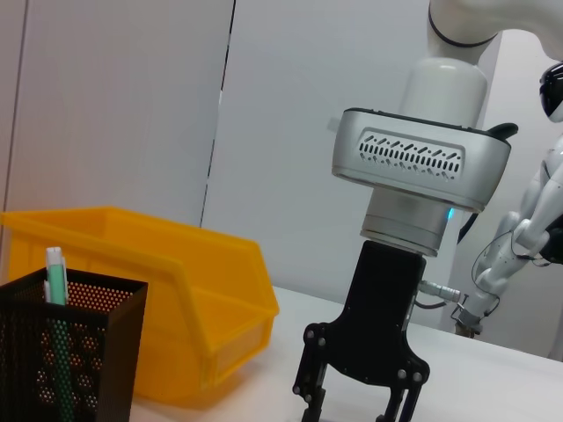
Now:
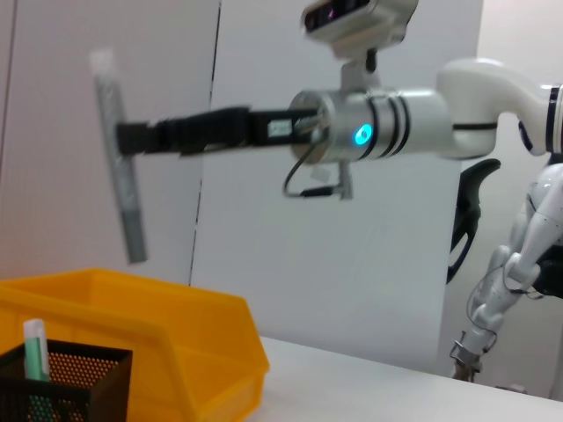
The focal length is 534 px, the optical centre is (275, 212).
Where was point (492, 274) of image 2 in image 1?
[499, 239]
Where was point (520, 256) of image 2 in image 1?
[530, 222]
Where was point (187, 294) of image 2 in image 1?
[201, 235]
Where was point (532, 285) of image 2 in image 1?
[539, 252]
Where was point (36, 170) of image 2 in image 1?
[53, 103]
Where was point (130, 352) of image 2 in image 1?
[146, 284]
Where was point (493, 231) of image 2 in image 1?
[505, 197]
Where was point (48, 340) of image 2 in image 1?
[67, 269]
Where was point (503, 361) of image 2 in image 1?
[503, 326]
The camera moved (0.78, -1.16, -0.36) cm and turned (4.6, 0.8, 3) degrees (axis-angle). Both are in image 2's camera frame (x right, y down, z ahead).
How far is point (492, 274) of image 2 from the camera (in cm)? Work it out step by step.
In image 1: (499, 239)
Lens distortion: small
Without the rotation = (499, 239) rotated by (-4.6, -0.8, -3) degrees = (494, 270)
Parallax in y = 270 - 274 = -4 px, too small to triangulate
Estimated depth ≈ 186.6 cm
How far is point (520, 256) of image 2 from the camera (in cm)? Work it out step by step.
In image 1: (530, 222)
Lens distortion: small
Without the rotation = (530, 222) rotated by (-4.6, -0.8, -3) degrees = (523, 252)
Parallax in y = 252 - 256 = -4 px, too small to triangulate
Estimated depth ≈ 175.7 cm
